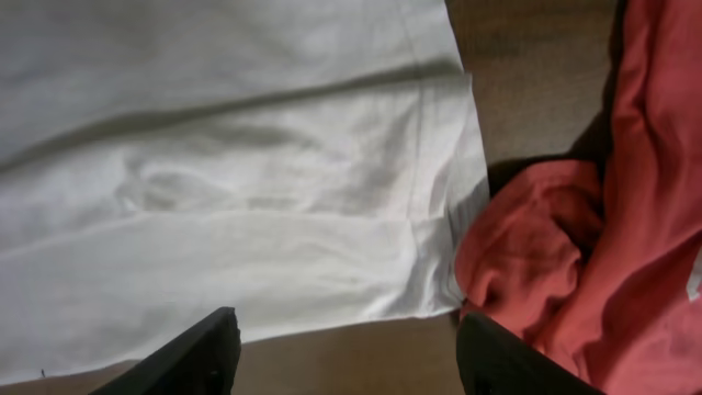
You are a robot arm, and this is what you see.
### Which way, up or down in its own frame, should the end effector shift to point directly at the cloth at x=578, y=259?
down

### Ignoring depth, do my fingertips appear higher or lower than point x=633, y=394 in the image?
higher

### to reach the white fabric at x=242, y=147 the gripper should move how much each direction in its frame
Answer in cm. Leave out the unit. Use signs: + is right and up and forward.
(-5.7, 1.6, 11.2)

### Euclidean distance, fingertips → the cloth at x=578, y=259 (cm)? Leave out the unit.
14.1

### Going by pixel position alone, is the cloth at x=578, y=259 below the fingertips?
no

